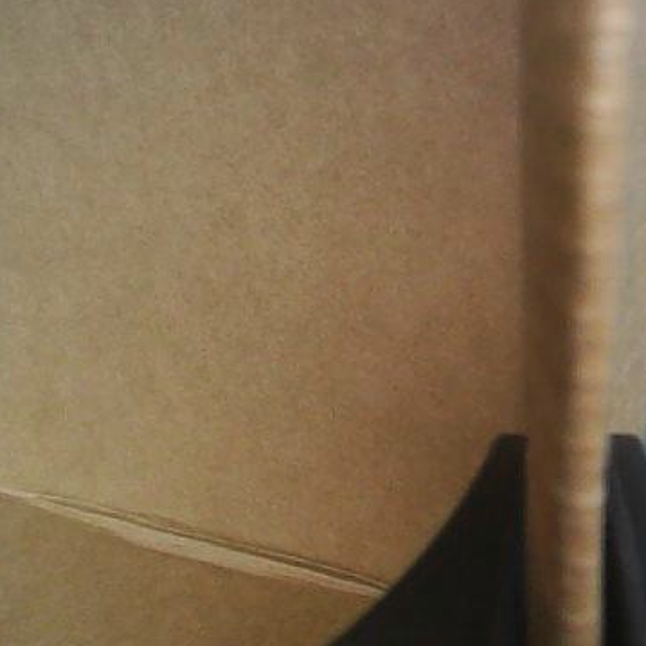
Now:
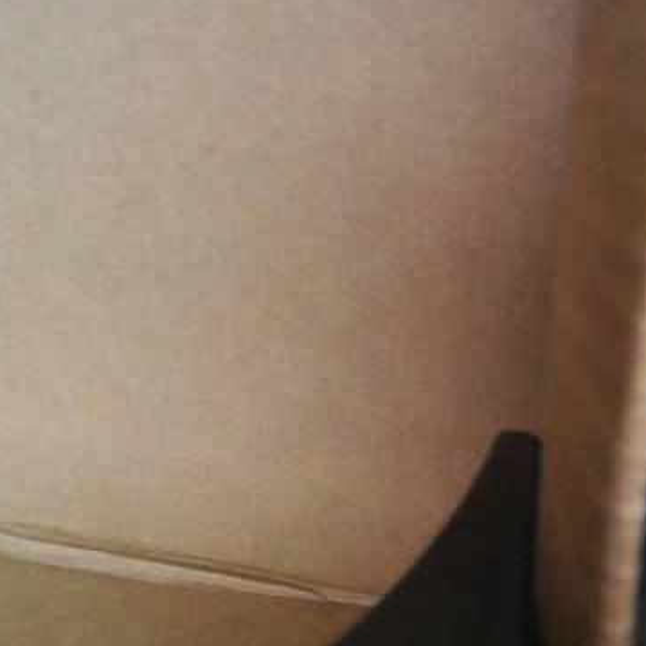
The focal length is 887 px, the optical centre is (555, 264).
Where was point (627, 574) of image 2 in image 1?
on the gripper
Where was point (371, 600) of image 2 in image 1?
[383, 554]
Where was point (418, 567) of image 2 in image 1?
on the gripper
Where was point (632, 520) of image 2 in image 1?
on the gripper
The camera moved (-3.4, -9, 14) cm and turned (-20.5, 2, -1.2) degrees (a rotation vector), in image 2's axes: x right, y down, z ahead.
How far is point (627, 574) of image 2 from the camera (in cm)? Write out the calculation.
Same point in image 1: it moves with the camera, so can't triangulate
Depth ≈ 8.4 cm
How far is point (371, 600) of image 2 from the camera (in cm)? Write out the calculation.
Same point in image 1: (383, 554)
Lens distortion: small
With the camera's turn undone = (383, 554) rotated by (20.5, -2, 1.2) degrees = (357, 224)
Shift in y = 224 − 600 = -376 px
Pixels from centre = 224 − 264 = -40 px
Depth = (focal length × move down − pixels from centre × move ahead) / shift = (887 × (-9) − (-40) × 14) / (-376) = (-7983 − (-560)) / (-376) = -7423 / (-376) = 19.7 cm
